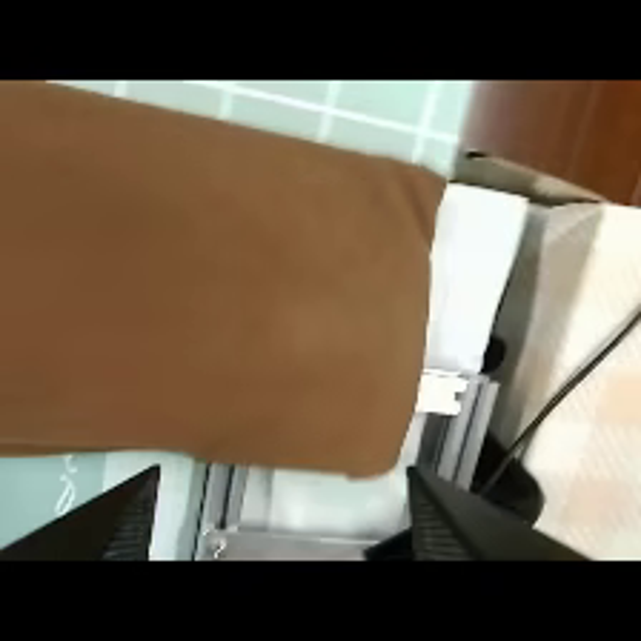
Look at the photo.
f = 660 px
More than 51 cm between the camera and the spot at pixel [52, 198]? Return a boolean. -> false
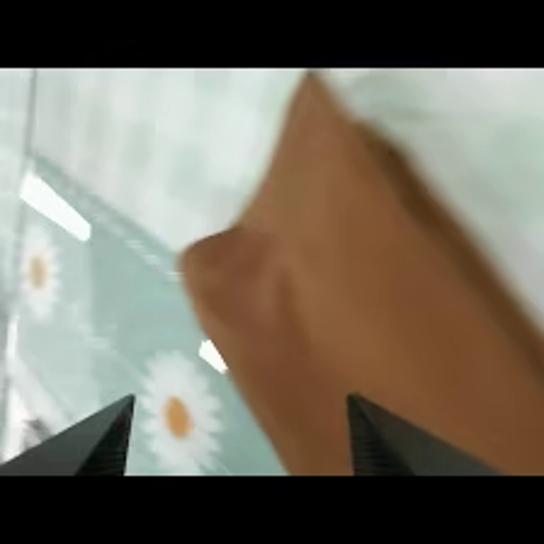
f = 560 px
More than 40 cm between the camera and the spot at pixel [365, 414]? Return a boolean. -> false
